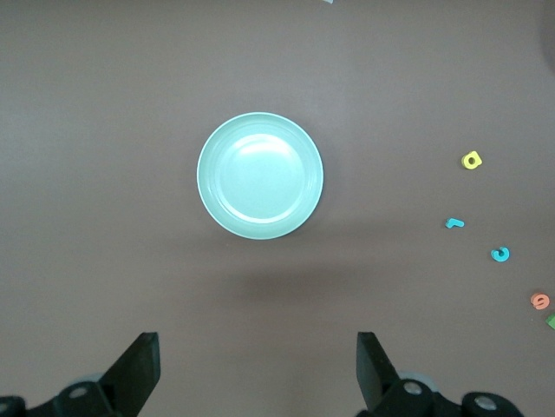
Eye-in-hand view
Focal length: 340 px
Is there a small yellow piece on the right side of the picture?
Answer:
Yes, there is a small yellow piece on the right side.
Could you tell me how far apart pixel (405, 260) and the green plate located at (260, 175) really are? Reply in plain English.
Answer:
approx 27.8 centimetres
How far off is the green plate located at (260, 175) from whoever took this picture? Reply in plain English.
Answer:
It's 54.5 centimetres away.
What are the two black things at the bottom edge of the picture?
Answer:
Gripper fingers
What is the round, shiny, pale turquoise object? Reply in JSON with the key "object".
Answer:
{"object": "plate"}
